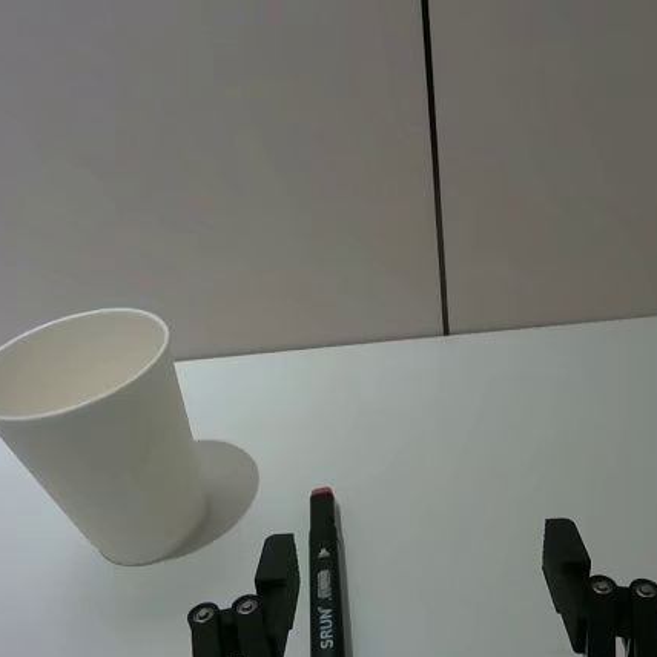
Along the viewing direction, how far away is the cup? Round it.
About 11 inches.
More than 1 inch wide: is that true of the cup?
Yes.
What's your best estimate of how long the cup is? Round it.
About 5 inches.
